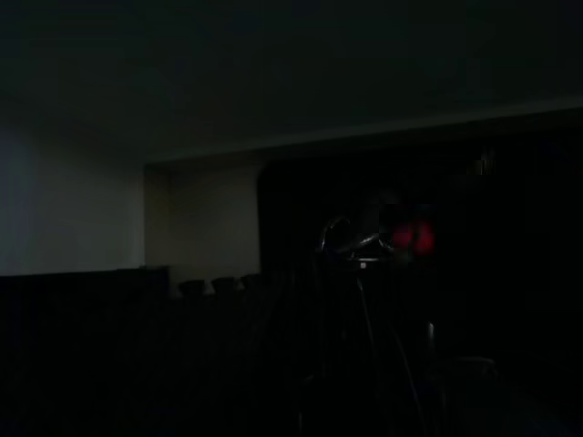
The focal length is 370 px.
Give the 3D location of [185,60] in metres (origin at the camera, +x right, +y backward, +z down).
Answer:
(-0.102, -0.343, -0.150)

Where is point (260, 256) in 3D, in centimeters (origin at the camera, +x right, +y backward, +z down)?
(-6.2, -68.0, 7.0)

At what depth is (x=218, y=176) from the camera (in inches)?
28.52

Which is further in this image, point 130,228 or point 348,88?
point 130,228

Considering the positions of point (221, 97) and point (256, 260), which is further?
point (256, 260)

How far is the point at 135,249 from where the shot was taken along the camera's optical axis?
61.8 centimetres

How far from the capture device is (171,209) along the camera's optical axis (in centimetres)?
73.5

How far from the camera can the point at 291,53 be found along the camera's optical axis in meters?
0.341

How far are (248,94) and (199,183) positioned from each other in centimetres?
34.2

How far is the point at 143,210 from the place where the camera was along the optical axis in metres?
0.652

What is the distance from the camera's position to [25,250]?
408 millimetres

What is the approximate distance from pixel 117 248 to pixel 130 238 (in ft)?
0.130

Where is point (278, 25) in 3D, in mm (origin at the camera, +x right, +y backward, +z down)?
(-13, -296, -158)

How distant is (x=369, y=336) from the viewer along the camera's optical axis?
72 millimetres

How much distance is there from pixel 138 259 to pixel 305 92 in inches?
16.03

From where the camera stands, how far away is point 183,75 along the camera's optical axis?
37.1cm

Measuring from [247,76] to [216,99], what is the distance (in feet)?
0.232

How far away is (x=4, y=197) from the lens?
38.9 centimetres

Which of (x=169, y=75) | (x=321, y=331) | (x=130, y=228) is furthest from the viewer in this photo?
(x=130, y=228)

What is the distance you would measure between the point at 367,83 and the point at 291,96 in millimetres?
90

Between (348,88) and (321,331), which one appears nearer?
(321,331)

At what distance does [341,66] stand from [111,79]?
0.237m

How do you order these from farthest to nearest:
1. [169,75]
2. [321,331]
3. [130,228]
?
[130,228] → [169,75] → [321,331]
